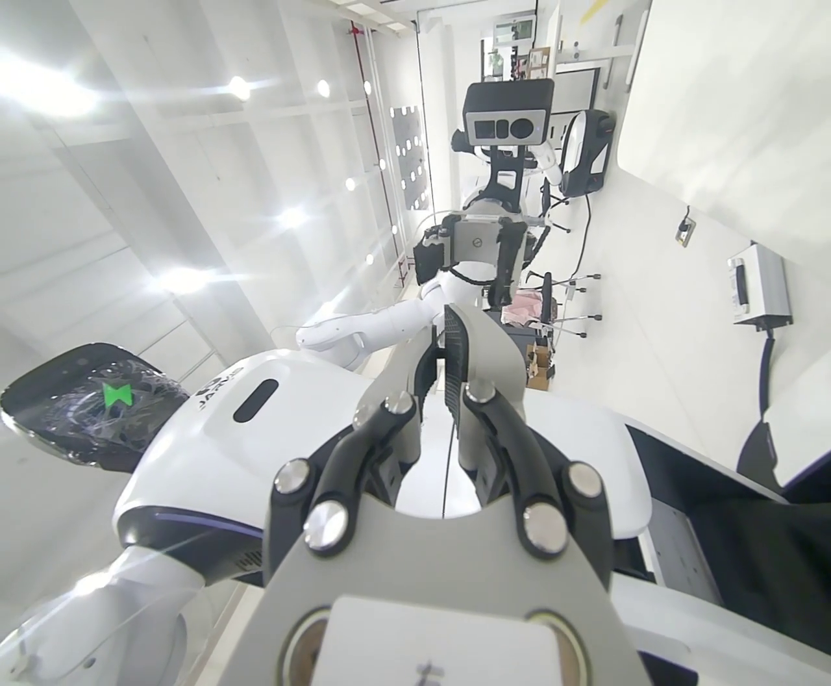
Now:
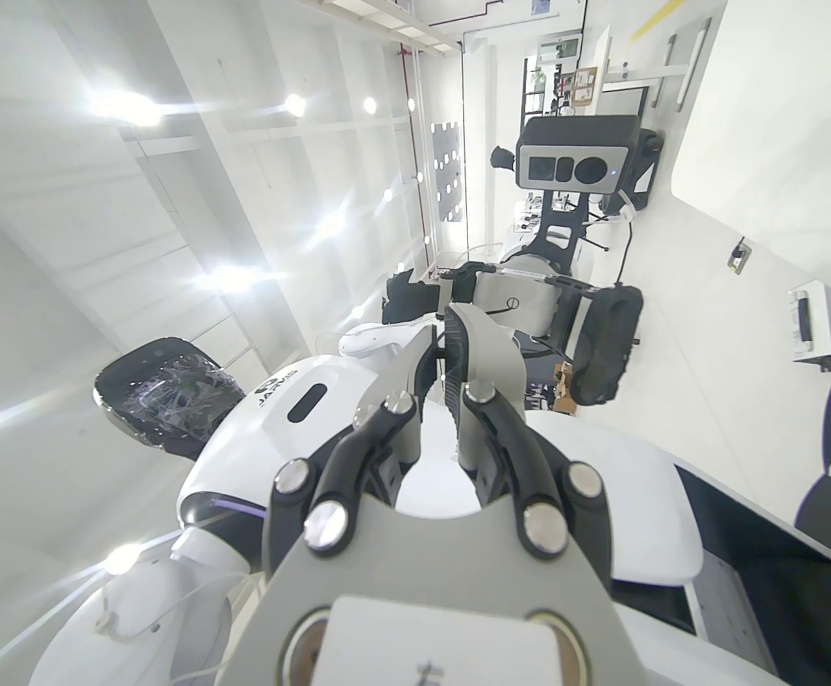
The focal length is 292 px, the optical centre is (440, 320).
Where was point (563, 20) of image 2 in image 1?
[517, 1]
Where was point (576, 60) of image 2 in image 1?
[531, 42]
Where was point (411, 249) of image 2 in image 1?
[379, 240]
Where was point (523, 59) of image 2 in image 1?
[479, 40]
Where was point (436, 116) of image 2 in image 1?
[395, 100]
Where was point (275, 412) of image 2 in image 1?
[218, 413]
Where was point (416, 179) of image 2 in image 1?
[378, 166]
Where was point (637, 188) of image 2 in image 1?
[593, 169]
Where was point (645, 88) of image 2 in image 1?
[597, 70]
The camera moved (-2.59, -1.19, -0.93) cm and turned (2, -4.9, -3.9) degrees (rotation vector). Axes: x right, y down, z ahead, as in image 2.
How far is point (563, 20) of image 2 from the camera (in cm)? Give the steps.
In image 1: (517, 1)
Lens distortion: small
With the camera's turn undone = (517, 1) rotated by (-2, 4.9, 3.9) degrees = (562, 20)
Parallax in x = 562 - 563 = -1 px, too small to triangulate
Estimated depth: about 489.3 cm
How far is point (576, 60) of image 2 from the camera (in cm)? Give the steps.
In image 1: (531, 42)
Lens distortion: small
With the camera's turn undone = (531, 42) rotated by (-2, 4.9, 3.9) degrees = (574, 60)
Parallax in x = 574 - 576 = -2 px, too small to triangulate
Estimated depth: about 505.1 cm
